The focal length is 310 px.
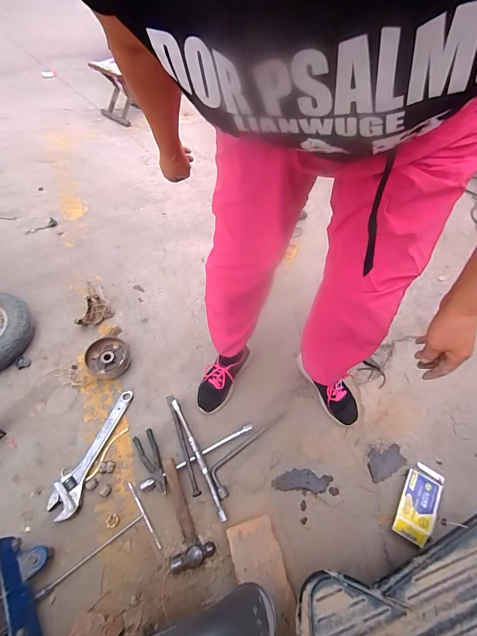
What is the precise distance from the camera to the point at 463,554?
59.4 centimetres

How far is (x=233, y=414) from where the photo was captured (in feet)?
3.089

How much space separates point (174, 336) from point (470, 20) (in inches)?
40.56

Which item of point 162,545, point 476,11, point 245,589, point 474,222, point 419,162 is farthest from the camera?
point 474,222

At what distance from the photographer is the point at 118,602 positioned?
0.705 metres

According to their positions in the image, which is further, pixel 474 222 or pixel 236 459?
pixel 474 222

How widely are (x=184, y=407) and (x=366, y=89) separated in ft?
2.939

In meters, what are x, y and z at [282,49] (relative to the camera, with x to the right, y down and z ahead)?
(0.024, -0.146, 0.167)

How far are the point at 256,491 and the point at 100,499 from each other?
41.5cm

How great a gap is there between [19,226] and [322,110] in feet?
5.280

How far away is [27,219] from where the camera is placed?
55.76 inches

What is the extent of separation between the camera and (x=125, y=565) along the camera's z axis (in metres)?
0.749

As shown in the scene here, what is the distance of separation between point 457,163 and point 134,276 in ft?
3.555

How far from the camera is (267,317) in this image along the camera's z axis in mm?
1082

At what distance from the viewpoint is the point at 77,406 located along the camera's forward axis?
3.136ft

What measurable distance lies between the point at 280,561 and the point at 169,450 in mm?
385

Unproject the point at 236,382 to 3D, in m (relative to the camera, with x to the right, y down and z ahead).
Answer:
(-0.006, 0.206, 0.990)

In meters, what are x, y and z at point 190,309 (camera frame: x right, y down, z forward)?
(-0.179, -0.032, 1.140)

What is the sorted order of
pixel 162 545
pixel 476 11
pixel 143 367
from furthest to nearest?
pixel 143 367
pixel 162 545
pixel 476 11

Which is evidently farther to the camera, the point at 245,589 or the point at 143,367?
the point at 143,367

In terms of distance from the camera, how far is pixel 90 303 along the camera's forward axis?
1.138 meters

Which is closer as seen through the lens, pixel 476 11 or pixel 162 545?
pixel 476 11

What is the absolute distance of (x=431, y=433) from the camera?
90.3cm
